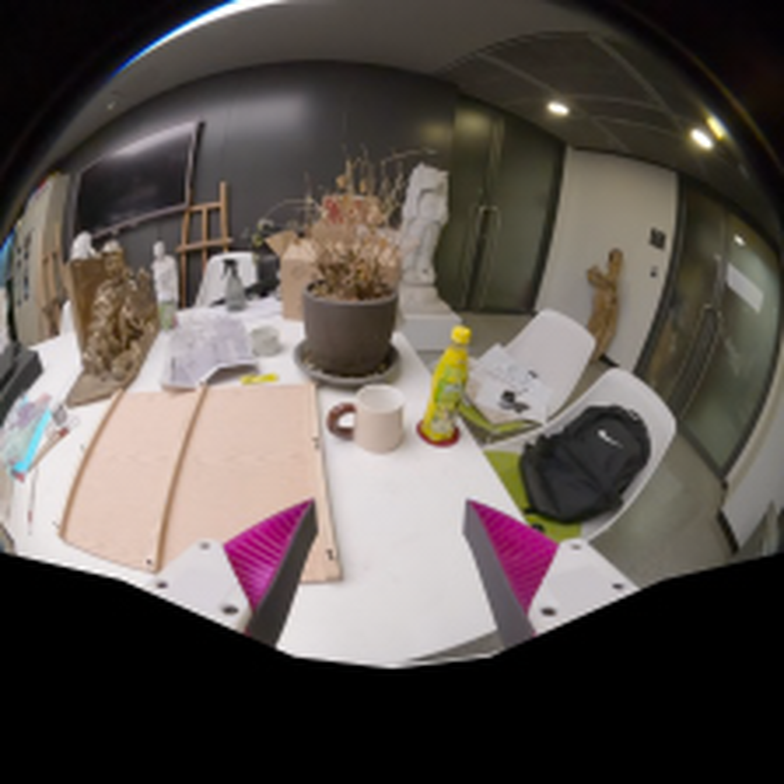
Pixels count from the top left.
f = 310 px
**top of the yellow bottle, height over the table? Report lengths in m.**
0.217 m

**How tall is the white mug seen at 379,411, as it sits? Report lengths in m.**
0.093 m

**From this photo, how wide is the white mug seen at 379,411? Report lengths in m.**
0.104 m

